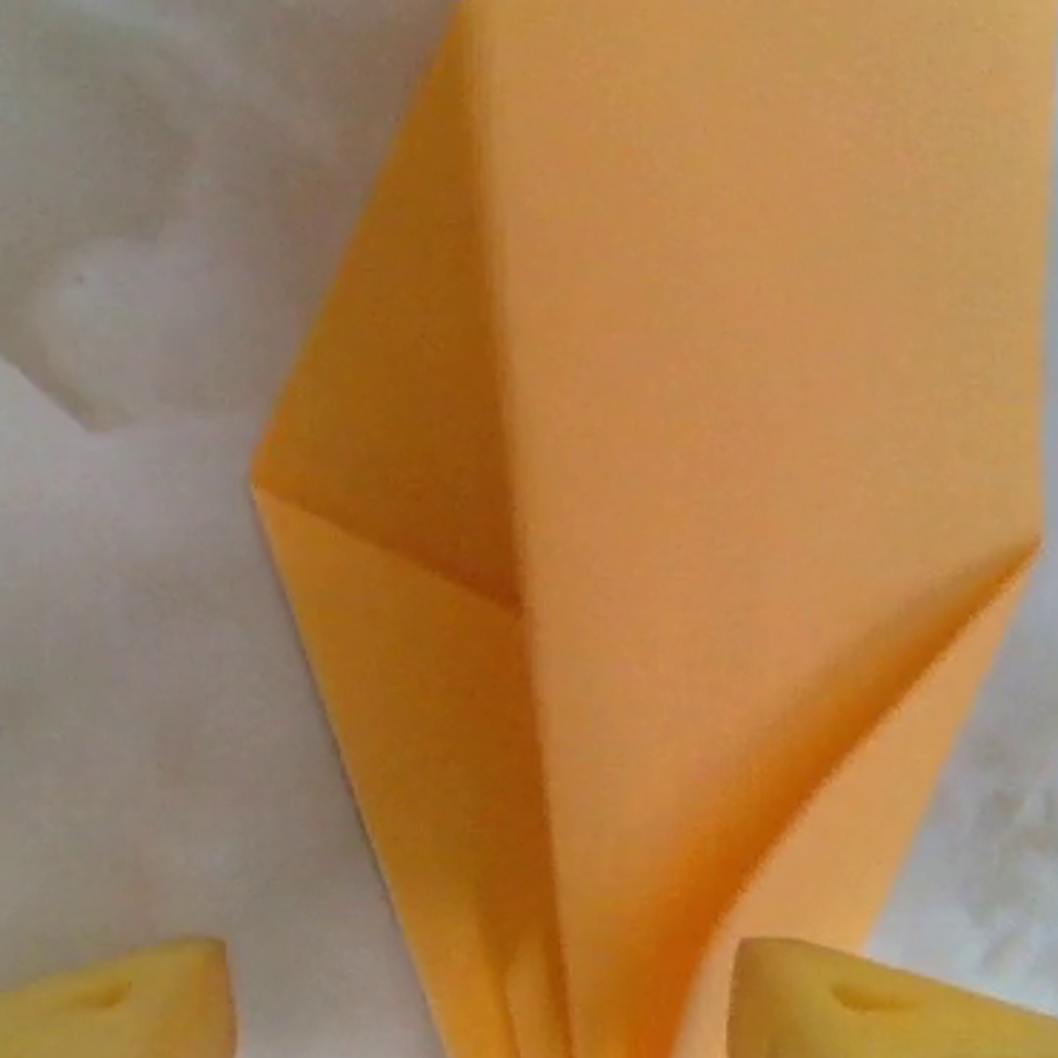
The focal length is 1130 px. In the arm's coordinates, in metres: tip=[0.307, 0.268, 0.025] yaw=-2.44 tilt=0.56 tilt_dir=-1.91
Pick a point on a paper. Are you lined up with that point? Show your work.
Paper: pixel (644, 473)
Where the gripper would land: (391, 902)
Offset right in the image ≈ 0.026 m
Offset up in the image ≈ 0.041 m
Image right, in the arm's axes = (cos(yaw), sin(yaw)) = (cos(-2.44), sin(-2.44)) = (-0.764, -0.645)
Image up, in the arm's axes = (-sin(yaw), cos(yaw)) = (0.645, -0.764)
Move = offset right * image right + offset up * image up = 0.026 * (-0.764, -0.645) + 0.041 * (0.645, -0.764) = (0.007, -0.048) m
Goal = tip + move = (0.307, 0.268) + (0.007, -0.048) = (0.314, 0.220) m
Distance to move = sqrt(0.007^2 + (-0.048)^2) = 0.049 m
Lined up (within 0.02 m)? 0.049 >= 0.02, so no
